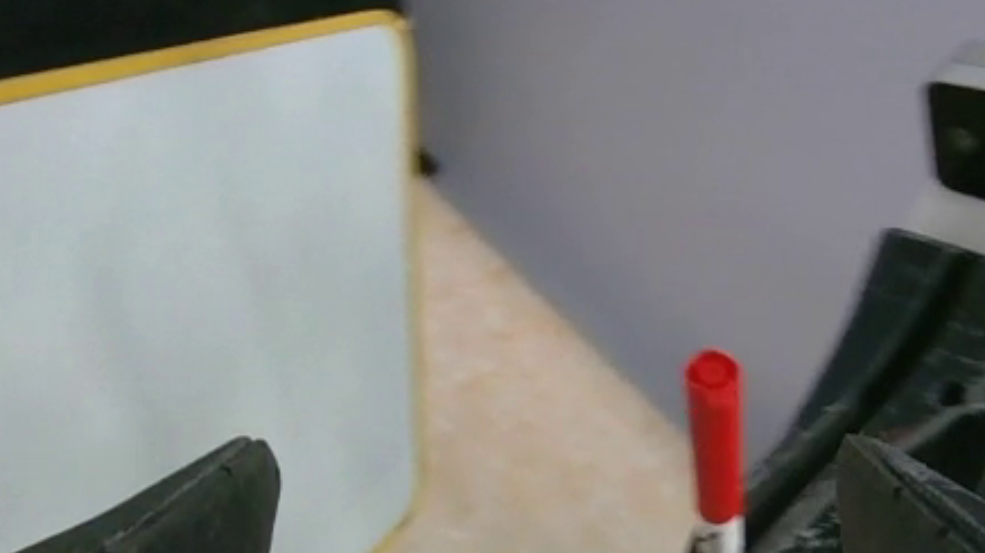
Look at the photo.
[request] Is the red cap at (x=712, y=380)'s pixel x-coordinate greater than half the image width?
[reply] yes
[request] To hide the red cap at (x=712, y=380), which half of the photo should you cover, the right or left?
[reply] right
